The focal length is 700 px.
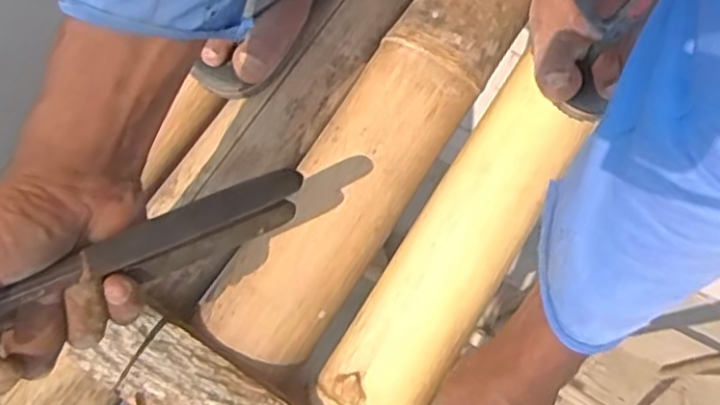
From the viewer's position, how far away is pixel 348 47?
0.53 m

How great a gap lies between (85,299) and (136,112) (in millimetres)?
96

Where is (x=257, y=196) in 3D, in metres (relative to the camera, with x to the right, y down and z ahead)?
(-0.056, -0.004, 0.386)

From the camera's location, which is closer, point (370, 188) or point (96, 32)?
point (96, 32)

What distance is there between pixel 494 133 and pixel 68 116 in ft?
0.94

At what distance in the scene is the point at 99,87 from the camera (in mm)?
332

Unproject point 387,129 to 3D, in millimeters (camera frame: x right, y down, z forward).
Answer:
(20, -52, 492)

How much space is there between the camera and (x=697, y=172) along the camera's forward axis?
290 mm

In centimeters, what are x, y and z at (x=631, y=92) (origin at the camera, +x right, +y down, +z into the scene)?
(12.4, -5.0, 31.1)

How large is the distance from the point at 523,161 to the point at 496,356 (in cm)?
14.1

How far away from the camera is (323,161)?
0.50 metres

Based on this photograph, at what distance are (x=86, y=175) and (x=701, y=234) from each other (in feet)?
0.94

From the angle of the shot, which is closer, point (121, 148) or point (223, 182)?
point (121, 148)

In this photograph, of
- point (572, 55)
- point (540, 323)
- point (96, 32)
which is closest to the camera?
point (96, 32)

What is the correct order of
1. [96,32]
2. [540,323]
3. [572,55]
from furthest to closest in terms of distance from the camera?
[572,55]
[540,323]
[96,32]

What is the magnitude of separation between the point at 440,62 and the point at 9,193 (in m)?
0.30

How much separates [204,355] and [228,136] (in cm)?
15.4

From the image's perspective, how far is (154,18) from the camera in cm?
32.3

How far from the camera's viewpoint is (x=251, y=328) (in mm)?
478

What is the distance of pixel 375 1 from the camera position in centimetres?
52.7

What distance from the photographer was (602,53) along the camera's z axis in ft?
1.55

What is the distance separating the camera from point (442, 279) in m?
0.47
